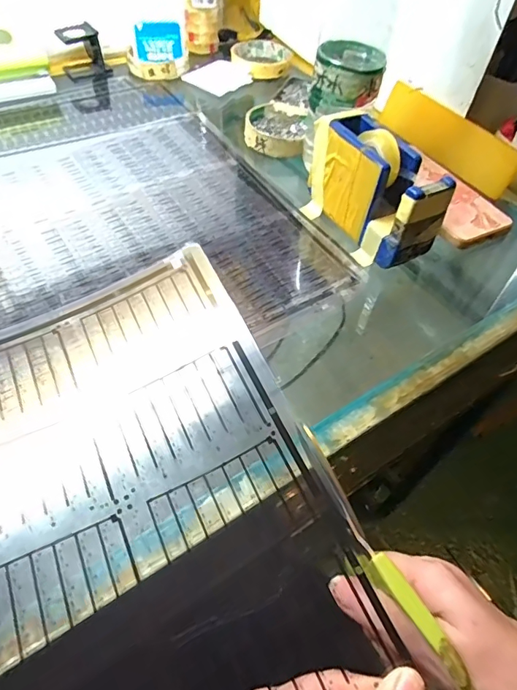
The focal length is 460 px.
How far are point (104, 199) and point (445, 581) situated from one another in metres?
0.418

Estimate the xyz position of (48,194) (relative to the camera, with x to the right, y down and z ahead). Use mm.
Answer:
(-204, -146, 444)

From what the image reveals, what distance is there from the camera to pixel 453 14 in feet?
1.538

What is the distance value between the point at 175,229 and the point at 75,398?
193 mm

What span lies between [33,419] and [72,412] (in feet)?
0.080

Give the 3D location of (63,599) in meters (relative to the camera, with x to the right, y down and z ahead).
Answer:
(-0.101, 0.132, 0.236)

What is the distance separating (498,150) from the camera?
19.48 inches

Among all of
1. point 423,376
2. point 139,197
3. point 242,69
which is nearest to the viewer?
point 423,376

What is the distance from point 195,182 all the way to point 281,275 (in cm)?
15.8

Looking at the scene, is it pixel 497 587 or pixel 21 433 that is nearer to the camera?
pixel 21 433

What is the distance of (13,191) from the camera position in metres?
0.442

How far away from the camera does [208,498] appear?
0.888ft

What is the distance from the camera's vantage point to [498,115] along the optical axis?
548mm

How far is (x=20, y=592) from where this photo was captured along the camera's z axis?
9.31 inches

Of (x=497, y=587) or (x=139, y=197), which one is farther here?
(x=497, y=587)

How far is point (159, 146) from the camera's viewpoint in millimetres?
511

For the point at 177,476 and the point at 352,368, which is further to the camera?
the point at 352,368

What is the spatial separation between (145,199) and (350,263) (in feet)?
0.684

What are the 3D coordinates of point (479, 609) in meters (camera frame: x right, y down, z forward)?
(0.114, 0.136, 0.235)

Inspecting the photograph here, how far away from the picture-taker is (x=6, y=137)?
24.57 inches

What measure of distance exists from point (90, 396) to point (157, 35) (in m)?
0.543

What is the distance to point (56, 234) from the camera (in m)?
0.410

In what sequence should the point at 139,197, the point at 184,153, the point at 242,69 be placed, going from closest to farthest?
1. the point at 139,197
2. the point at 184,153
3. the point at 242,69
